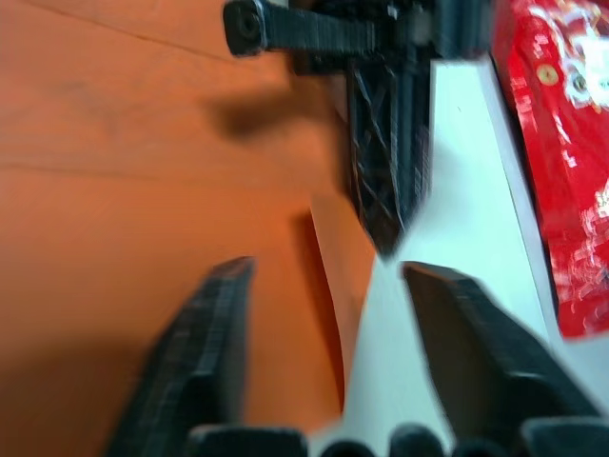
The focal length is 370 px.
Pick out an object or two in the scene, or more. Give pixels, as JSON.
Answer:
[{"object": "sheet", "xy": [114, 190]}]

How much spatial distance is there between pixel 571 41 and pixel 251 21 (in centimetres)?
30.1

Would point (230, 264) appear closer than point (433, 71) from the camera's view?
Yes

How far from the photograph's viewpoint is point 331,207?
0.502ft

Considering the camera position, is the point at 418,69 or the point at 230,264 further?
the point at 418,69

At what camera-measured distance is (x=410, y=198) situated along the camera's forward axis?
145 mm

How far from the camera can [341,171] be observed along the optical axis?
16.4 centimetres

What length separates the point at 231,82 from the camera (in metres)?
0.143

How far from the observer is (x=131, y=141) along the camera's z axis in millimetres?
116

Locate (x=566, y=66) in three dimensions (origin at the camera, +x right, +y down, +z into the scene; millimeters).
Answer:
(200, -122, 280)

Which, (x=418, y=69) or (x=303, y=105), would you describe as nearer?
(x=418, y=69)

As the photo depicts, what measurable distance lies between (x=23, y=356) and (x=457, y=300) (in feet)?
0.330

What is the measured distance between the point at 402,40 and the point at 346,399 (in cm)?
12.0

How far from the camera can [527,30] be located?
0.285 meters

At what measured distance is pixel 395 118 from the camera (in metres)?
0.135

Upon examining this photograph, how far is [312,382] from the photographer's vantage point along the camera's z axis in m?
0.118

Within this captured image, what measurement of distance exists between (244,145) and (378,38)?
0.060 meters

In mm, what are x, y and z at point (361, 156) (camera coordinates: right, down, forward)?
(23, -28, 149)
